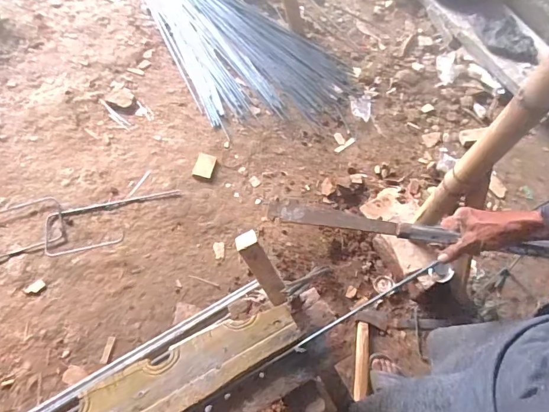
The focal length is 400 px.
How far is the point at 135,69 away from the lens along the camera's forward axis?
1835 millimetres

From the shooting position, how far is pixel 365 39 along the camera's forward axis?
6.549 feet

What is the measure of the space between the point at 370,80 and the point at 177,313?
1324 mm

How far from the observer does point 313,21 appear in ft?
6.58

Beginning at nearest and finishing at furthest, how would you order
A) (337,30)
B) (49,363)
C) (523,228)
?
(523,228)
(49,363)
(337,30)

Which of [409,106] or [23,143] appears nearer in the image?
[23,143]

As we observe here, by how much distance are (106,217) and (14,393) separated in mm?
613

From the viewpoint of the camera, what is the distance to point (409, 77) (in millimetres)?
1906

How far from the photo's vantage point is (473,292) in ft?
4.78

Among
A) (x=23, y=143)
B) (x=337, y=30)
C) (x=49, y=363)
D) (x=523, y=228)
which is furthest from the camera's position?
(x=337, y=30)

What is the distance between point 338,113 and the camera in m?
1.76

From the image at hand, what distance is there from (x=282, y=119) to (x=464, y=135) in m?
0.83

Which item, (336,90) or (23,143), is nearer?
(23,143)

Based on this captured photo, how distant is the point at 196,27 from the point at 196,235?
1.09 m

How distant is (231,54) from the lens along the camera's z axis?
6.196 ft

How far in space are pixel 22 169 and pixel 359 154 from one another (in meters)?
1.30

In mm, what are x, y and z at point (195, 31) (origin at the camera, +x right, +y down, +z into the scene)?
(-374, -840, 1965)

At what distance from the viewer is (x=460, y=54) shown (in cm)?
195.9

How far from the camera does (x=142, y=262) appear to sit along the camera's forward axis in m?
1.45

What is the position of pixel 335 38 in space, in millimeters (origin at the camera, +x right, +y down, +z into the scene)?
(309, -840, 1985)

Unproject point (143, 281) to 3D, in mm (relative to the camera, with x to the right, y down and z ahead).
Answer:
(-447, 260, 1422)

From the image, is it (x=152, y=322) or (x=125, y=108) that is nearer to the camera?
(x=152, y=322)

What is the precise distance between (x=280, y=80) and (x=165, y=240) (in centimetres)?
89.0
